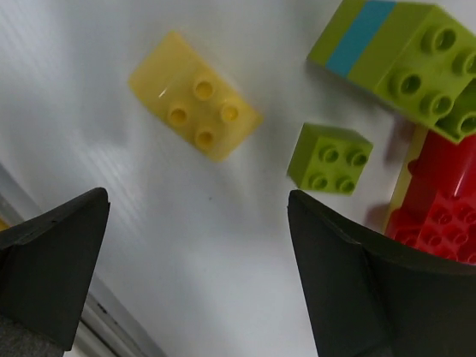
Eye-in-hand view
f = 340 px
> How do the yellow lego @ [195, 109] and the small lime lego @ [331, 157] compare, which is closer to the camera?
yellow lego
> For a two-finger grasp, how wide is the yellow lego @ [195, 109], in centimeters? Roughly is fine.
3
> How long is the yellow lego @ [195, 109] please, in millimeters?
60
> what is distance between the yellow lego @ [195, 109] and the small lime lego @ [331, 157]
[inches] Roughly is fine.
3
